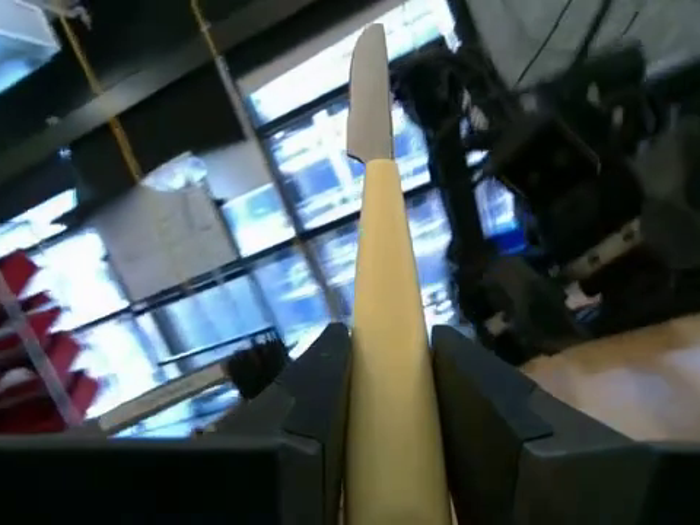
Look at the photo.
the spot at (44, 113) vs the spot at (463, 492), which is further away -> The spot at (44, 113) is deeper.
what depth is the cream handle at (387, 365) at
Use feet. -> Roughly 0.3 ft from the viewpoint.
Can you tell me which is farther away, the spot at (328, 298) or the spot at (464, 492)? -> The spot at (328, 298) is more distant.
Guess how far the spot at (57, 378) is from the lens. Use feet. -> The depth is 10.7 ft.
Please tell me the depth of the spot at (209, 257) as seen from the camera. Use feet. -> Roughly 11.4 ft from the viewpoint.
What's the range from the camera to the spot at (244, 59) in feet? -> Estimated at 10.2 ft.
